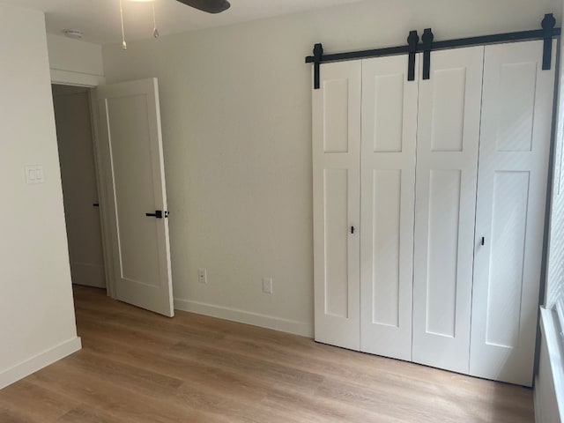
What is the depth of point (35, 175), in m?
2.766
